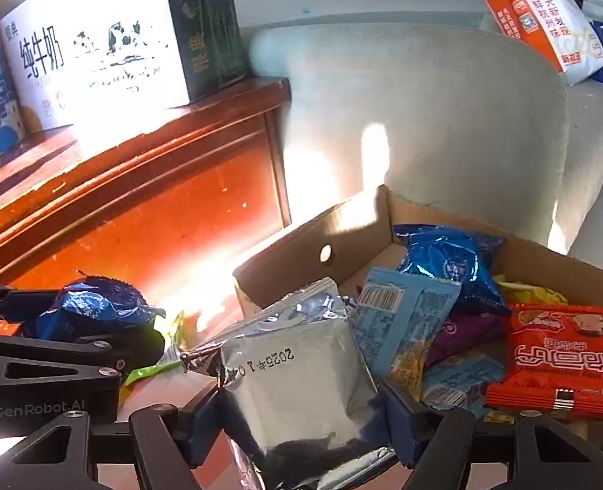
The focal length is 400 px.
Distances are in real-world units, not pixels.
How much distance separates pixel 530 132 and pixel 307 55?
23.4 cm

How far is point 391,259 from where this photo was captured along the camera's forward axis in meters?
0.392

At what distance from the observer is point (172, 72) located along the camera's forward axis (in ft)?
1.177

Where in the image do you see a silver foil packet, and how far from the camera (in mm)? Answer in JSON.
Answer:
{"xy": [297, 383], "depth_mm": 114}

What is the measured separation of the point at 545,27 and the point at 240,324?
1199 millimetres

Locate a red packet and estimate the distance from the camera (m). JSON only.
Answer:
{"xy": [567, 361], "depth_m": 0.178}

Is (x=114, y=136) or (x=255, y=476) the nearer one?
(x=255, y=476)

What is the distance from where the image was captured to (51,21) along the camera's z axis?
369mm

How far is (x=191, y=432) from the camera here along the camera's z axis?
0.089 meters

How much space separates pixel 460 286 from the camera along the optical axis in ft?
0.796

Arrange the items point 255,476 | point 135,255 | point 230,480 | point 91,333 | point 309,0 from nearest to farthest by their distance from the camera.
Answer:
point 255,476
point 91,333
point 230,480
point 135,255
point 309,0

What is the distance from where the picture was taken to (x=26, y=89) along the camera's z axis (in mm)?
453

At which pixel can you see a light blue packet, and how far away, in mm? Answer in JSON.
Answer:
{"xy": [402, 323], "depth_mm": 245}

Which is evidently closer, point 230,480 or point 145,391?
point 230,480

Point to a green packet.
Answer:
(151, 369)

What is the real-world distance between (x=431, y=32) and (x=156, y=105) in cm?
27.7

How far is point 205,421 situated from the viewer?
0.100 meters

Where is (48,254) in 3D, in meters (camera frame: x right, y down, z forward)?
(-0.222, 0.003, 0.305)

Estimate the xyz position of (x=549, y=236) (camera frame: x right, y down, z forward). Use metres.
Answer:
(0.224, -0.013, 0.317)

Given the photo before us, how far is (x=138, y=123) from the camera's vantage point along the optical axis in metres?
0.358

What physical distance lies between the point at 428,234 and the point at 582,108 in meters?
0.778
